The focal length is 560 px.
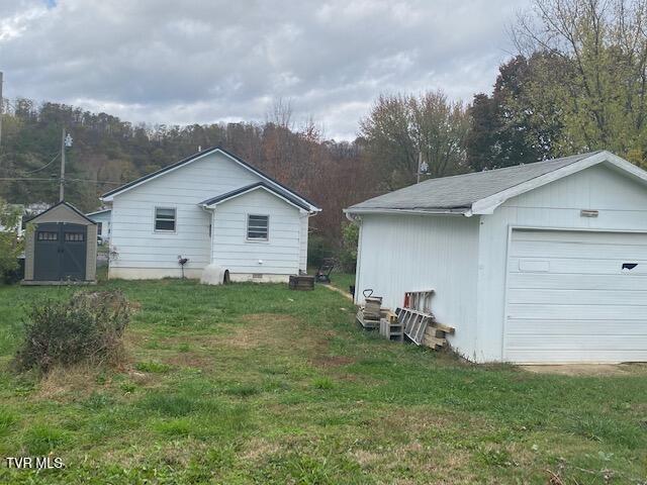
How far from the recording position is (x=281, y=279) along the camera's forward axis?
1962cm

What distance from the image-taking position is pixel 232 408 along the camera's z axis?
550 centimetres

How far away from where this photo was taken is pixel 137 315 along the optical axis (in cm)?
1130

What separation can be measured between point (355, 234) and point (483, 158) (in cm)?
1161

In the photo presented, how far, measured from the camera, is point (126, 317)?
7.45 metres

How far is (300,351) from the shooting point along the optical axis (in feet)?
28.8

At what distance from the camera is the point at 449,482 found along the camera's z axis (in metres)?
3.98

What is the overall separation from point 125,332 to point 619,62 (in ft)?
53.5

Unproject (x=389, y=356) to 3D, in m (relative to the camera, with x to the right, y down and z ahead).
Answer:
(1.02, 1.76, 8.62)

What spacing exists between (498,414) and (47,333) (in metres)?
5.08

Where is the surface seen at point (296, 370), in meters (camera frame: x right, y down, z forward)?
(-0.36, 1.70, 7.43)

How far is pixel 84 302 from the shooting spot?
23.4 ft

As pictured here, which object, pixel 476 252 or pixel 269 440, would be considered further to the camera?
pixel 476 252

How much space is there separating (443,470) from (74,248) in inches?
631

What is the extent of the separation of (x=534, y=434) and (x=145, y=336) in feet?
21.3

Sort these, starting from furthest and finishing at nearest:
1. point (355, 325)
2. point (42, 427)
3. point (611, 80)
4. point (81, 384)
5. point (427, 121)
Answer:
point (427, 121), point (611, 80), point (355, 325), point (81, 384), point (42, 427)

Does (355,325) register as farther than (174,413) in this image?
Yes

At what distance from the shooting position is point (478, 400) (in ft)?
20.5

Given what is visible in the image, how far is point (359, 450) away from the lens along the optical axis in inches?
176

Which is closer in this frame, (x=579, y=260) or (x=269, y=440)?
(x=269, y=440)

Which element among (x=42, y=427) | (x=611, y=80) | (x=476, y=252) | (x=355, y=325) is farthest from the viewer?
(x=611, y=80)

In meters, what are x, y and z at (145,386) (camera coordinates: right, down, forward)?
(-2.01, 1.62, 6.28)

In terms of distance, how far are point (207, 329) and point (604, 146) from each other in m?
13.4
